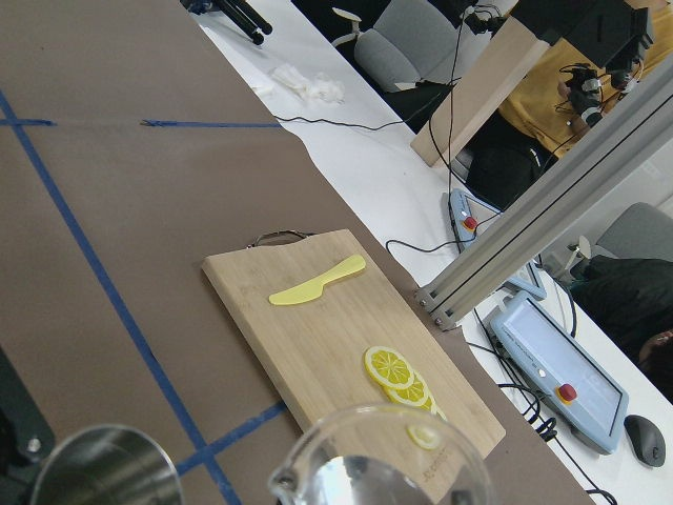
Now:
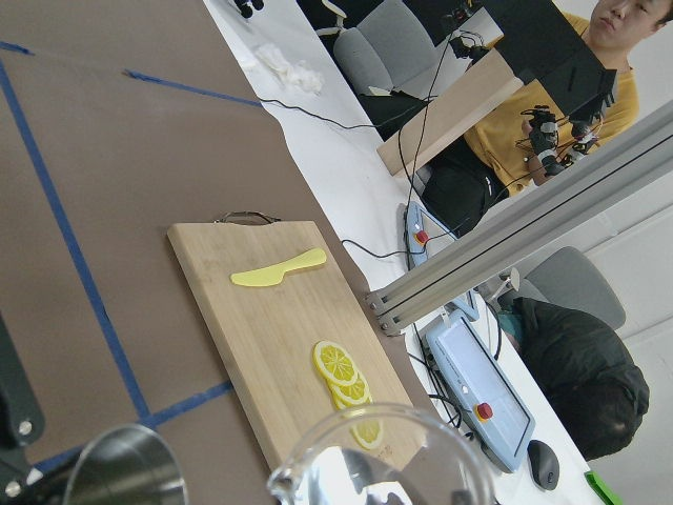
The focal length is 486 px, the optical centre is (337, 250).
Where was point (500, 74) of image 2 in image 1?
[522, 40]
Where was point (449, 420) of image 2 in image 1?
[528, 406]
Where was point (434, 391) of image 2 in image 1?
[508, 380]
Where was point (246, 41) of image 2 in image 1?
[261, 67]
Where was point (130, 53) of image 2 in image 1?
[146, 103]
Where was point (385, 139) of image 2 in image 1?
[417, 132]
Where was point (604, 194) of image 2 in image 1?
[643, 142]
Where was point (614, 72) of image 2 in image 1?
[645, 10]
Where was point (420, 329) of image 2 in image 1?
[483, 318]
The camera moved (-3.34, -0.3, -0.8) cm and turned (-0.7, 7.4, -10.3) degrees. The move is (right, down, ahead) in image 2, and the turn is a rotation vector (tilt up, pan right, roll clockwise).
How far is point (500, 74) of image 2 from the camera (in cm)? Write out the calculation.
In image 1: (522, 40)
Lens distortion: small
Corrected for the turn = (522, 40) rotated by (0.7, -7.4, 10.3) degrees = (487, 72)
Shift in x = 487 - 500 = -13 px
Pixels from centre = 487 - 337 = 150 px
Depth = (focal length × move right - pixels from centre × move ahead) / shift = (486 × (-3.34) - 150 × (-0.8)) / (-13) = (-1623.24 - (-120)) / (-13) = -1503.24 / (-13) = 115.6 cm
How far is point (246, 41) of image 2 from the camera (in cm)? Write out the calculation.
In image 1: (261, 67)
Lens distortion: small
Corrected for the turn = (261, 67) rotated by (0.7, -7.4, 10.3) degrees = (231, 39)
Shift in x = 231 - 246 = -15 px
Pixels from centre = 231 - 337 = -106 px
Depth = (focal length × move right - pixels from centre × move ahead) / shift = (486 × (-3.34) - (-106) × (-0.8)) / (-15) = (-1623.24 - 84.8) / (-15) = -1708.04 / (-15) = 113.9 cm
